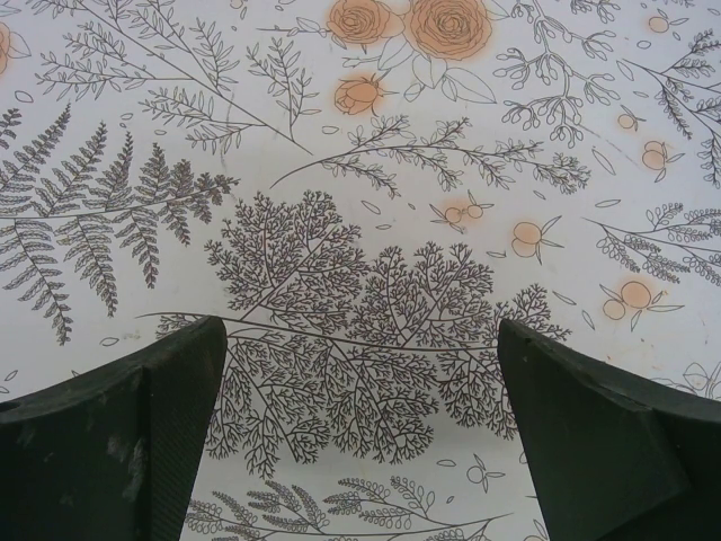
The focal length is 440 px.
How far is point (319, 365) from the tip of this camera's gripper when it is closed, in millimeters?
27

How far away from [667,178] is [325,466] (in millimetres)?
181

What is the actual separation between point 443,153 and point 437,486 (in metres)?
0.129

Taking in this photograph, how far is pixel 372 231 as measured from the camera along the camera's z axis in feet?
0.582

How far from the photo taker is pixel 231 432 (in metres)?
0.159

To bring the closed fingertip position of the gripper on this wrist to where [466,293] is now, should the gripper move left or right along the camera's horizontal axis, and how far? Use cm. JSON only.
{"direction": "right", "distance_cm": 4.2}

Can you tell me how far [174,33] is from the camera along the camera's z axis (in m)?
0.199

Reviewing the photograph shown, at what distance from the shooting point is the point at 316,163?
0.604 ft

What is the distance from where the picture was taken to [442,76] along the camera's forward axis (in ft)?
0.639

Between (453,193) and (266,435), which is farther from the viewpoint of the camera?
(453,193)

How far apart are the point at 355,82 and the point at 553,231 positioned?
0.106 metres

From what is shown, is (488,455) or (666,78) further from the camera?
(666,78)

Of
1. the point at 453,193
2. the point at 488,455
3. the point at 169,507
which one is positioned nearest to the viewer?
the point at 169,507

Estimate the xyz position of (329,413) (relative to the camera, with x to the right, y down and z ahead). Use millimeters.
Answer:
(-10, 52, 161)

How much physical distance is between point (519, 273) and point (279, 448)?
112mm

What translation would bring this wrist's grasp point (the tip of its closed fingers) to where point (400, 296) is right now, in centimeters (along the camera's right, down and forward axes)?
(1.6, -0.9, 2.2)

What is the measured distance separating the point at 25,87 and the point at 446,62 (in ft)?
0.611

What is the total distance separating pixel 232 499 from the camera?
15.4cm

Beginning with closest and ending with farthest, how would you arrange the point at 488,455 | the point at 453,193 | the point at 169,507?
the point at 169,507, the point at 488,455, the point at 453,193

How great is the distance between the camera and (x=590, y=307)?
0.171m

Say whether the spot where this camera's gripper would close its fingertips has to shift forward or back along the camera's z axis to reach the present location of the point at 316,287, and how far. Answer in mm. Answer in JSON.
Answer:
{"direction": "forward", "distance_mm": 22}

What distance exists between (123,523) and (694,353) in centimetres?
19.4

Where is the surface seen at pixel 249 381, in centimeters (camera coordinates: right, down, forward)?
(-3.9, 4.1, 16.3)

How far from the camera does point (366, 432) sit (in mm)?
159

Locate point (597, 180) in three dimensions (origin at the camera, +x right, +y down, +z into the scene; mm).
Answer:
(101, -38, 183)

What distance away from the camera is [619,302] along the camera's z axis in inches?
6.74

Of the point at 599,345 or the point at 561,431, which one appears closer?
the point at 561,431
